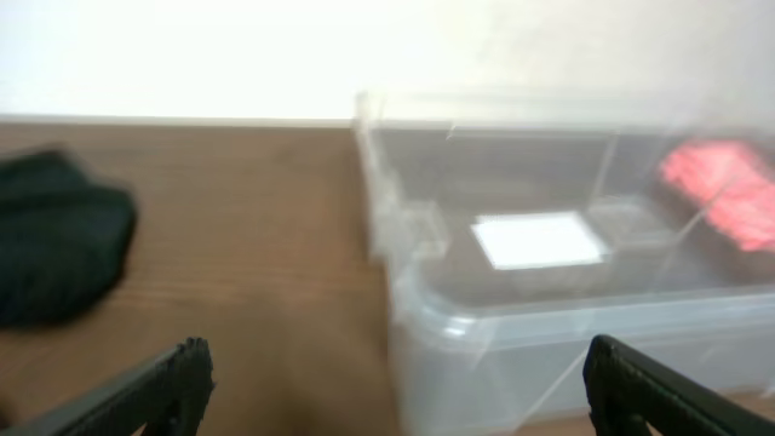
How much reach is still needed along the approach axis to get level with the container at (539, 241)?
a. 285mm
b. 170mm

a.

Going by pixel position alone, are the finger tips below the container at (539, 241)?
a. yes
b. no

a.

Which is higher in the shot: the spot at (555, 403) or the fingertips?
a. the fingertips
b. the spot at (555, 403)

a.

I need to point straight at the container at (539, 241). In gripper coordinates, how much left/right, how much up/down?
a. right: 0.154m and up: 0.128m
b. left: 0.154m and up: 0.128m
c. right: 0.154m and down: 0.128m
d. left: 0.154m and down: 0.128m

c.

